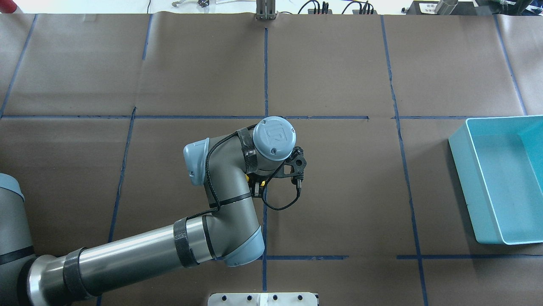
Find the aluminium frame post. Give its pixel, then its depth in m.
(265, 9), 0.992 m
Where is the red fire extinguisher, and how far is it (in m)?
(6, 6), 1.141 m
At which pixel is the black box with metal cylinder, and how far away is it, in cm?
(427, 7), 109.9 cm
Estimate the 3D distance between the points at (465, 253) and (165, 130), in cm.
88.8
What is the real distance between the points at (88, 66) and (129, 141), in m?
0.314
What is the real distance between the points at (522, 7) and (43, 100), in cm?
169.0
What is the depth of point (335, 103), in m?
0.918
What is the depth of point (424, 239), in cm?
77.6
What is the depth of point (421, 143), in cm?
86.7
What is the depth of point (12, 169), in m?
0.825
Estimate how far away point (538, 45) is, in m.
0.996
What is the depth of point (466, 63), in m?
0.977
